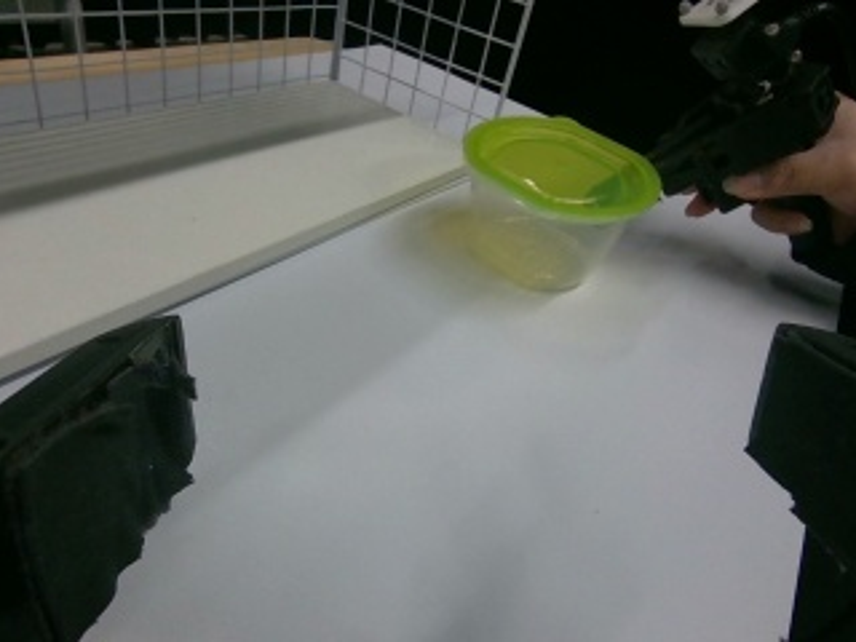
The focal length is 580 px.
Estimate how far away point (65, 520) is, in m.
0.060
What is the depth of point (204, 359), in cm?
22.8
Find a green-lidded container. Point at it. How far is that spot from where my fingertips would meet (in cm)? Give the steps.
Where the fingertips would meet: at (466, 360), depth ~ 11.4 cm
Green-lidded container: at (560, 180), depth ~ 34.7 cm
Ahead = object depth - fingertip depth = 34.7 - 11.4 = 23.3 cm
Right of the fingertips ~ 7.6 cm
Down from the fingertips ~ -9.2 cm
Straight-line distance = sqrt(ahead**2 + right**2 + down**2) = sqrt(23.3**2 + 7.6**2 + (-9.2)**2) = 26.2 cm
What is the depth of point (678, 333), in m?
0.319
